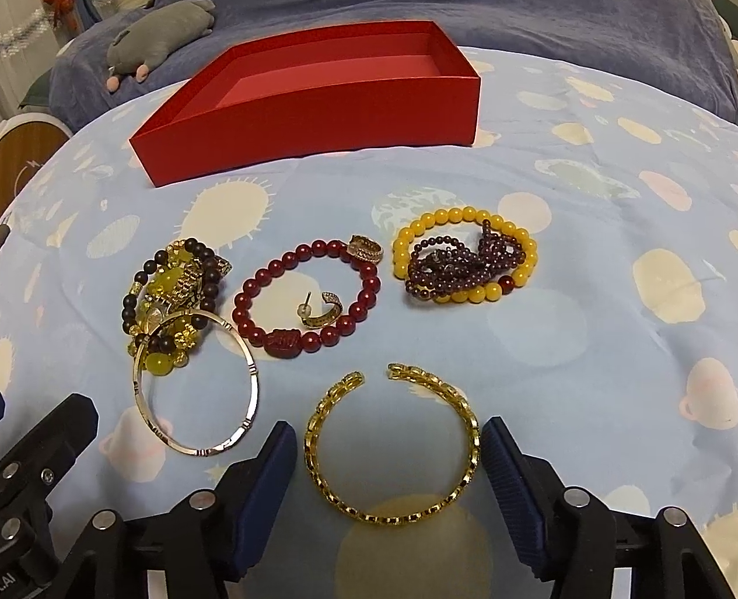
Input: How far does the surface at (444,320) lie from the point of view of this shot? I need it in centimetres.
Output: Close to 14.3 cm.
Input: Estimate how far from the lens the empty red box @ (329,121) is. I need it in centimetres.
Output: It's roughly 20.9 cm from the lens.
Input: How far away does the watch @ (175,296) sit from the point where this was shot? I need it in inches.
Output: Around 6.1 in.
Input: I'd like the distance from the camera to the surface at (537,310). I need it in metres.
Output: Estimated at 0.141 m.
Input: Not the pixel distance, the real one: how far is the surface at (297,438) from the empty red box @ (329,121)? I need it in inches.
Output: 7.3 in
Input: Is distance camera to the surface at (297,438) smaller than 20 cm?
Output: Yes.
